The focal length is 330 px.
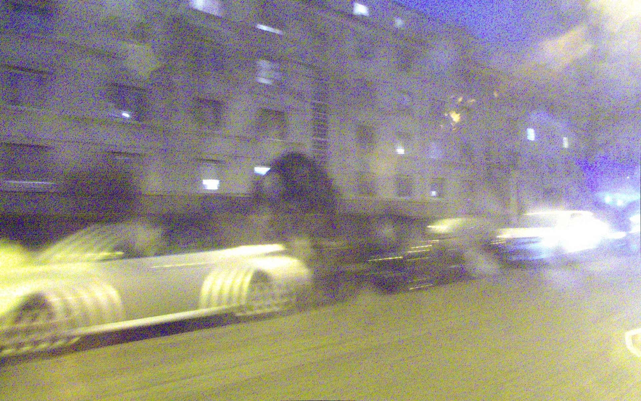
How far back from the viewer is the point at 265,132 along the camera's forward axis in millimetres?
18927

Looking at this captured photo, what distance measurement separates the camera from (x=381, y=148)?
23.1m

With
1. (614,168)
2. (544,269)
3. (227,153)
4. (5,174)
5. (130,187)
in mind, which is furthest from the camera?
(614,168)

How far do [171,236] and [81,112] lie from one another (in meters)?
13.8

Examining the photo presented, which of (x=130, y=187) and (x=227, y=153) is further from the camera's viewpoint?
(x=227, y=153)

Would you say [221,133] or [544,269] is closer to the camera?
[544,269]

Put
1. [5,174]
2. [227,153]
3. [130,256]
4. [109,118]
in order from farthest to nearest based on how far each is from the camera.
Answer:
[227,153] → [109,118] → [5,174] → [130,256]

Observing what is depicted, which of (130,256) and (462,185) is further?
(462,185)

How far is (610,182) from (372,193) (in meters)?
39.7

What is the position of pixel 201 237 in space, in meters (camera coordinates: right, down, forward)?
(-2.02, 0.56, 5.50)

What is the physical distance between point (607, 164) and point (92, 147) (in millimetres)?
55147

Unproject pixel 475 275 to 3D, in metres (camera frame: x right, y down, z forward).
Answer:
(3.59, 1.64, 7.74)

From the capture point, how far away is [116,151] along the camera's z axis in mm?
15012

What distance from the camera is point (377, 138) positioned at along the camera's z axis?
23.0 meters

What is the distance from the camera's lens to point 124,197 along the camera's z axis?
1125 cm

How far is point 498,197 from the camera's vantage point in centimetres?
3022

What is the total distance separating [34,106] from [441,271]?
17241mm

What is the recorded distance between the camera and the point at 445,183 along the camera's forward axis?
26455 mm

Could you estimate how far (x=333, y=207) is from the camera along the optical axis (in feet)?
44.6

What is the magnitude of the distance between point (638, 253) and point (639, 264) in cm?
310

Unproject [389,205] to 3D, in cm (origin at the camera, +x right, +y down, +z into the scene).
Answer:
(470, 18, 2334)

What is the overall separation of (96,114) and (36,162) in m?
3.01

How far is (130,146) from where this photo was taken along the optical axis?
1524 cm
